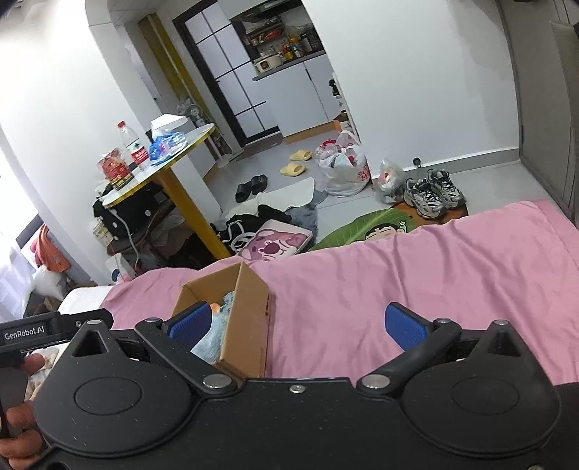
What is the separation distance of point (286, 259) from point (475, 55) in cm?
127.1

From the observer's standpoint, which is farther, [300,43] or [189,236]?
[300,43]

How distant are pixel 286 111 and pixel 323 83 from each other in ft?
1.488

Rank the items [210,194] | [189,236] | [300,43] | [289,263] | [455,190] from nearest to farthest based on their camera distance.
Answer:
[289,263] < [455,190] < [189,236] < [210,194] < [300,43]

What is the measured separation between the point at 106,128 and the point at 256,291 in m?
1.637

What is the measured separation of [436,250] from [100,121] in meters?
1.871

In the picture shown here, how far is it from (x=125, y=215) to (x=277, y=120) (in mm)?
1751

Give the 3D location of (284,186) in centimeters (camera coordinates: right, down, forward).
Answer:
(-9.3, -37.8, 190.5)

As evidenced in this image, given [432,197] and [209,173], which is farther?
[209,173]

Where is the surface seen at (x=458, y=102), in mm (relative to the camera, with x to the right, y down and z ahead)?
(782, -670, 1020)

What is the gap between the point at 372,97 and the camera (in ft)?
3.666

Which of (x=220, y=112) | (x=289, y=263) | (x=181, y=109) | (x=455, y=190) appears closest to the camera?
(x=289, y=263)

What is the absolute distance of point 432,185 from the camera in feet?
3.592

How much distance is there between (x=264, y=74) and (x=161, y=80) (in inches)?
54.62

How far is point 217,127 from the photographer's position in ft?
9.761

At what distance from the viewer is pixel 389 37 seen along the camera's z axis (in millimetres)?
896

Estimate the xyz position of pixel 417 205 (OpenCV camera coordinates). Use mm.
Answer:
(544, -155, 1139)

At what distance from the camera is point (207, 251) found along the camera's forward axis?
1.400 meters

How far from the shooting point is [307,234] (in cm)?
128.7

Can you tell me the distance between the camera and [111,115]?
1271mm

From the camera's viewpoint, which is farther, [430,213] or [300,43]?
[300,43]

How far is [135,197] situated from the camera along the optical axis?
1.313 metres

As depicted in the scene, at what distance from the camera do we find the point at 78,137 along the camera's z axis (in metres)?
1.169
